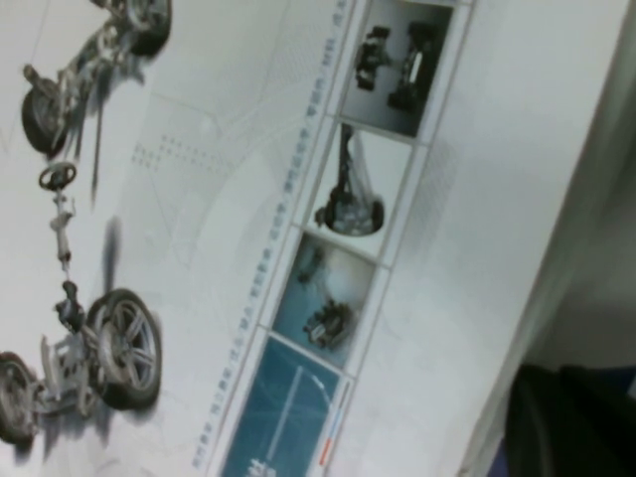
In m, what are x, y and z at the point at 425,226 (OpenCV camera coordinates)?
(0.019, -0.004, 0.104)

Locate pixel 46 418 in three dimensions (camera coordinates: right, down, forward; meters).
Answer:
(-0.069, 0.043, 0.154)

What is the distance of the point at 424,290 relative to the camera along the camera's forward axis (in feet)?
0.343

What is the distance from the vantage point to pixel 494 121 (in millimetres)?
98

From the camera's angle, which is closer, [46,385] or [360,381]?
[360,381]

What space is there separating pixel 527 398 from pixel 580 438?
0.017 meters

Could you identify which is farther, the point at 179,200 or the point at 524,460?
the point at 179,200

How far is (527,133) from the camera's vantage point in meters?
0.096

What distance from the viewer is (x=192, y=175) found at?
134mm

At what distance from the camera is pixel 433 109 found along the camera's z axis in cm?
10.3

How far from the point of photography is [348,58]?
112 mm

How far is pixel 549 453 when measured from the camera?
86 mm

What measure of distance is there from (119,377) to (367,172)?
78mm

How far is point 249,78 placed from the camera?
4.94 inches

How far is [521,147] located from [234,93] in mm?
61

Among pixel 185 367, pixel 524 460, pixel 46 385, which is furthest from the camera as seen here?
pixel 46 385

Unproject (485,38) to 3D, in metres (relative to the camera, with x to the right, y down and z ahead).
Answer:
(0.027, -0.035, 0.099)

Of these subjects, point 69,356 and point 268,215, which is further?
point 69,356

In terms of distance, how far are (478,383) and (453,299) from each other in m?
0.014

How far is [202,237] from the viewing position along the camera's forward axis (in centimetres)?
13.2

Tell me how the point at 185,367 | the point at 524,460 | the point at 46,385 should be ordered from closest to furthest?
the point at 524,460
the point at 185,367
the point at 46,385

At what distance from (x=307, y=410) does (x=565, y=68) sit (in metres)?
0.075

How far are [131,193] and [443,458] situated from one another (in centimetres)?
9.1
